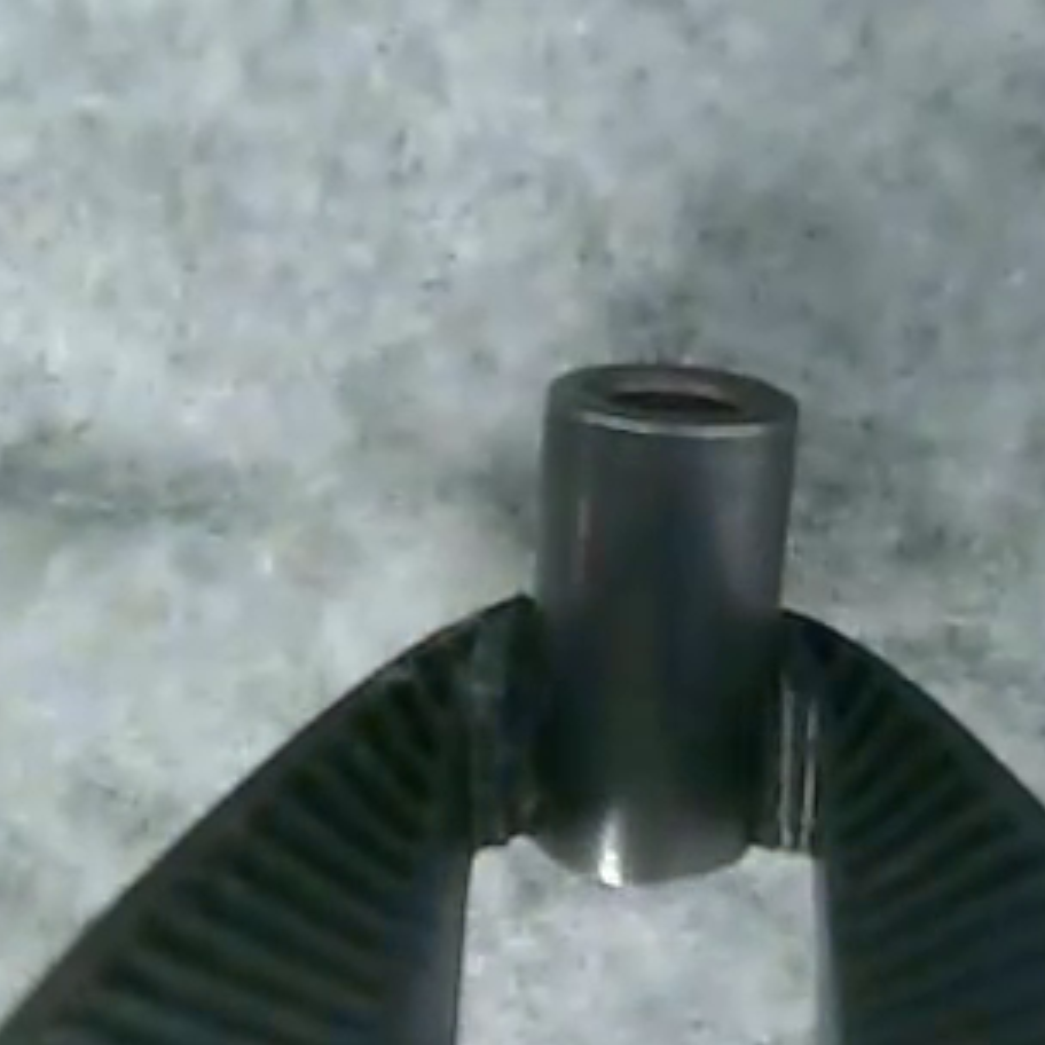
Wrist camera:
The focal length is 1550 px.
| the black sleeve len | 39 mm |
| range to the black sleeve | 107 mm |
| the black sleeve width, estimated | 17 mm |
